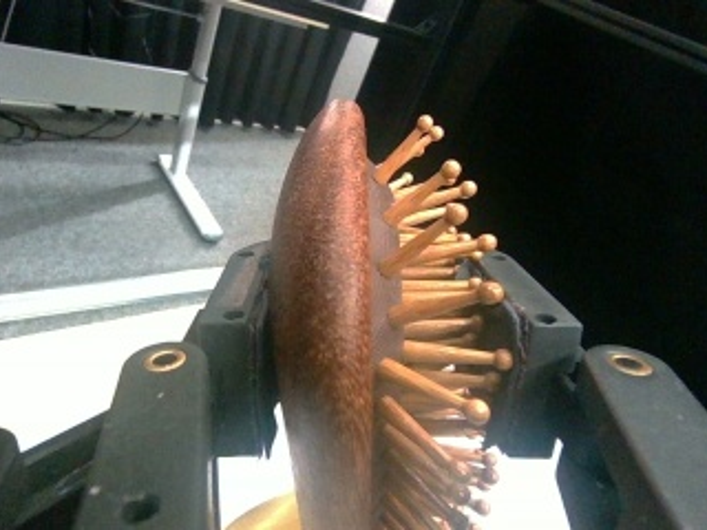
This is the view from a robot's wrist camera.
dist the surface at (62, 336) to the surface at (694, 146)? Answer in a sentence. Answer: The distance is about 110 centimetres.
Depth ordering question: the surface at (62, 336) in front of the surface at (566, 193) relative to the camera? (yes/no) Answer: yes
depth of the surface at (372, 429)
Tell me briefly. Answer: Somewhere near 8 centimetres.
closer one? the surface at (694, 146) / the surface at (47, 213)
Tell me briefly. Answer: The surface at (694, 146).
